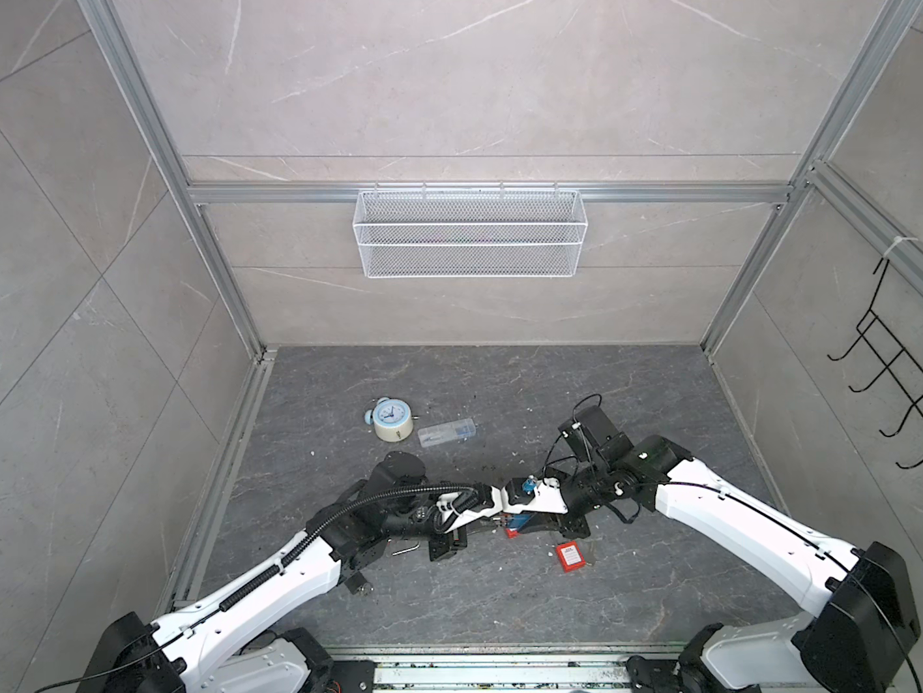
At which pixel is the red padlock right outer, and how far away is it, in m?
(570, 556), 0.876 m
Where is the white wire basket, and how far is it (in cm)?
(513, 241), 95.6 cm
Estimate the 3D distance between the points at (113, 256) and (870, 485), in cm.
130.4
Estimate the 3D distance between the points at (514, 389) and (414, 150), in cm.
55.7
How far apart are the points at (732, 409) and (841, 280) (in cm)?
39.1
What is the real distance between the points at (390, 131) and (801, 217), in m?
0.83
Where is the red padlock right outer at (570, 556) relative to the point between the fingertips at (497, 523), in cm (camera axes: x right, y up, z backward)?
14.5, -10.4, -14.6
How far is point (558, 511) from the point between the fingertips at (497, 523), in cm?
10.9
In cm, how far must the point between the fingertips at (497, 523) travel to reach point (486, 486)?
12.8
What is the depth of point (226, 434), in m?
1.13
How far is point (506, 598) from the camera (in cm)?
84.0
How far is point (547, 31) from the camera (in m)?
0.74
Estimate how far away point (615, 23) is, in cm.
74.0
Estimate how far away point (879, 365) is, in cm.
75.8
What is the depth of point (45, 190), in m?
0.64
